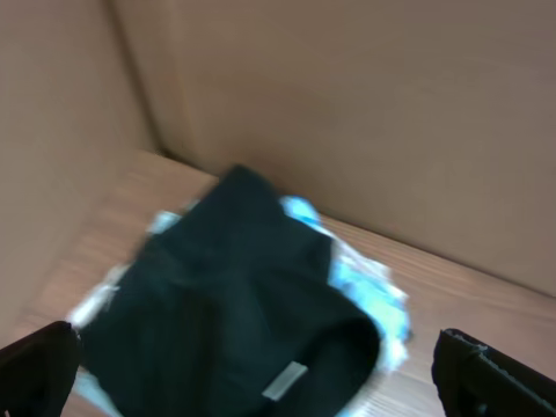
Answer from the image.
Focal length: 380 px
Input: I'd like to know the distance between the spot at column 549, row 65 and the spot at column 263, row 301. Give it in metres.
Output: I get 0.258 meters.
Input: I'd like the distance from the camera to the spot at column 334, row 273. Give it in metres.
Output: Maybe 0.357 meters.
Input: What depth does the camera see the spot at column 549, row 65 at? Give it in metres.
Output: I'd estimate 0.250 meters.
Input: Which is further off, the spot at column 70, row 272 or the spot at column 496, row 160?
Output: The spot at column 70, row 272 is farther.
